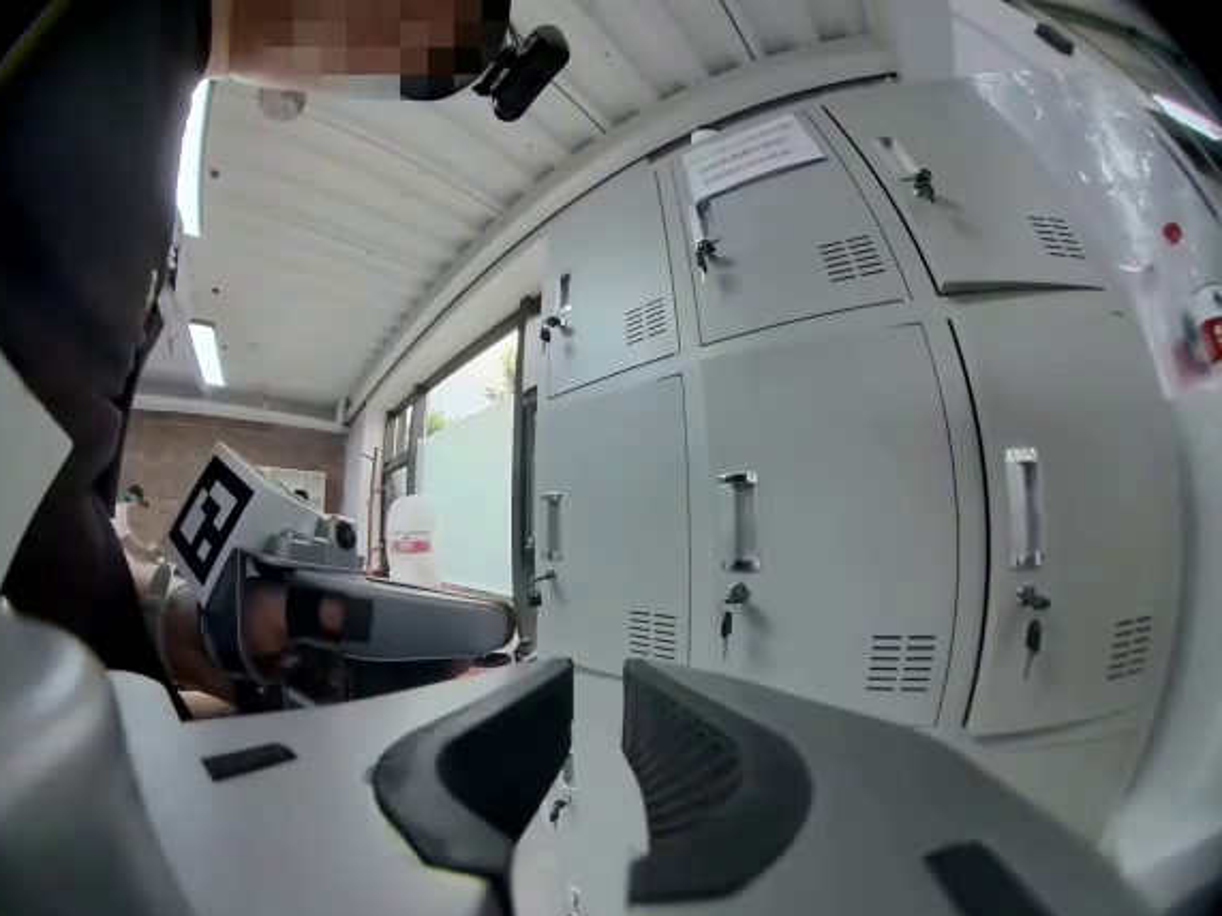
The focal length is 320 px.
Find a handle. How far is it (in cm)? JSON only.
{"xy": [739, 523], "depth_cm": 34.0}
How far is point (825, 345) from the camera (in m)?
0.29
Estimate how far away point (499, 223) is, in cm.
151.3
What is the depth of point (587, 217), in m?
0.55
